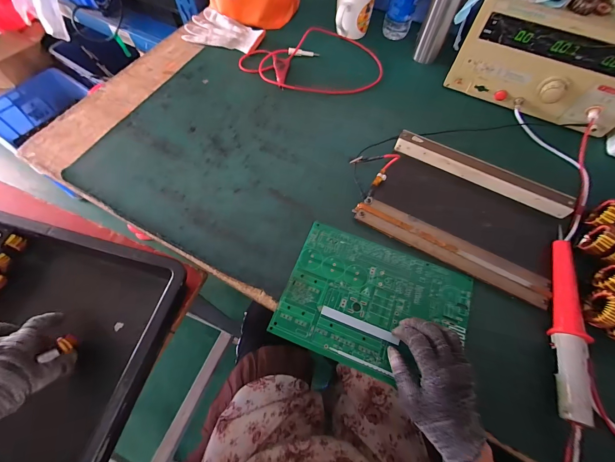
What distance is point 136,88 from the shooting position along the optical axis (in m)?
0.58

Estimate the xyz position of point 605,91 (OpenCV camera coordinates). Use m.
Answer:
(0.518, -0.241, 0.483)

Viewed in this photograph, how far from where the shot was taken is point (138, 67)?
1.990ft

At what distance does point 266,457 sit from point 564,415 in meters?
0.39

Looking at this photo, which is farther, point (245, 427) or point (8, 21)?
point (8, 21)

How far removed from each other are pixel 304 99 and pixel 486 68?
0.36 m

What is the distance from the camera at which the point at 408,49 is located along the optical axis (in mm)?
685

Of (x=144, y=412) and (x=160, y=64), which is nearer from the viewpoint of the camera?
(x=160, y=64)

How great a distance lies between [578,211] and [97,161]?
0.84m

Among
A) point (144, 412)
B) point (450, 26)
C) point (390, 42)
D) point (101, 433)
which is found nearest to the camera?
point (101, 433)

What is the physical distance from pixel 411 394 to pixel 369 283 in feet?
0.48

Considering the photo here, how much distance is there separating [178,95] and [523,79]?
0.68 metres

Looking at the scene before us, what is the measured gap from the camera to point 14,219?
15.86 inches

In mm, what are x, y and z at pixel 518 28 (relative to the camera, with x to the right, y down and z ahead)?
(355, -339, 467)

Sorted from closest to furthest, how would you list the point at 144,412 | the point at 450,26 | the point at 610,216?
the point at 610,216
the point at 450,26
the point at 144,412

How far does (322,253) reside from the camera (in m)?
0.43

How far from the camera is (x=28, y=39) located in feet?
4.34

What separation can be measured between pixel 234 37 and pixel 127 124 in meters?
0.33

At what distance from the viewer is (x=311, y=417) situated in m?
0.50

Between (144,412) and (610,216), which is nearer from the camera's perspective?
(610,216)

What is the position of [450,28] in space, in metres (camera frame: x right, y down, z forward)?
(0.304, -0.429, 0.590)

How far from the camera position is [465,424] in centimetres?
29.0

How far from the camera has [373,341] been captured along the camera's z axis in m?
0.38
